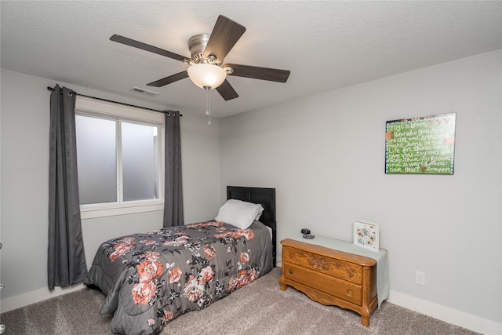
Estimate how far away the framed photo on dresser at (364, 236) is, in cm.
242.4
